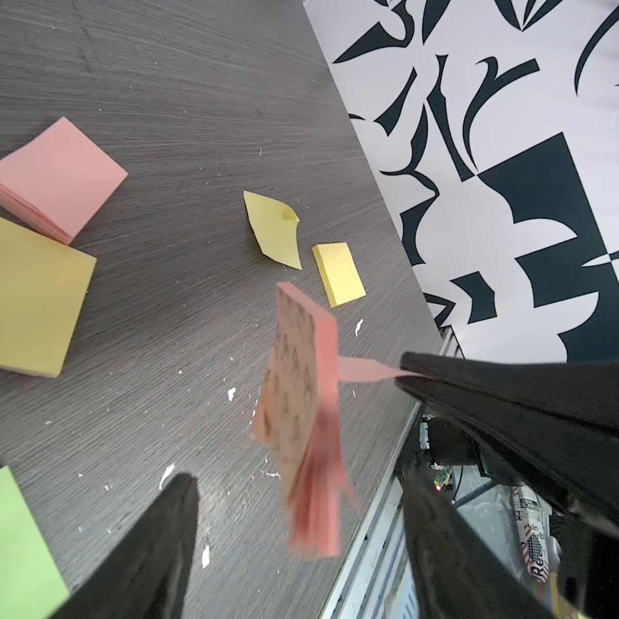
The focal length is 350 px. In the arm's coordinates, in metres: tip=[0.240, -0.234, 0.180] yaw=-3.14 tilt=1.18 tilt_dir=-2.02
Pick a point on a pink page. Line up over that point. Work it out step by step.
Pink page: at (59, 173)
Spot straight below the gripper: (83, 499)
Offset right in the picture ≈ -0.068 m
Offset up in the picture ≈ 0.170 m
Picture right, in the arm's axes = (cos(yaw), sin(yaw)) = (cos(-3.14), sin(-3.14)) = (-1.000, -0.002)
Picture up, in the arm's axes = (-sin(yaw), cos(yaw)) = (0.002, -1.000)
Move = offset right × picture right + offset up × picture up = -0.068 × (-1.000, -0.002) + 0.170 × (0.002, -1.000) = (0.068, -0.170) m
Target = tip + move = (0.240, -0.234) + (0.068, -0.170) = (0.308, -0.404) m
Distance to move = √(0.068² + (-0.170)²) = 0.183 m
Lined up already (within 0.02 m)? 0.183 ≥ 0.02, so no
